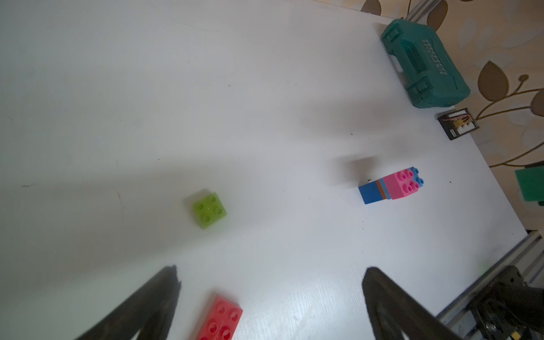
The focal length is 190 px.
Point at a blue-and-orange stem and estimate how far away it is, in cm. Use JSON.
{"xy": [373, 191], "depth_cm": 31.5}
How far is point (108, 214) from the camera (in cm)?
21.0
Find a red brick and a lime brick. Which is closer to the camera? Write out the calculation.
Red brick: at (219, 319), depth ≈ 20.2 cm
Lime brick: at (209, 210), depth ≈ 22.9 cm
Comparison: 20.2 < 22.9
Answer: red brick
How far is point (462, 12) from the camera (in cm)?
56.5
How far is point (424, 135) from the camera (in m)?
0.465
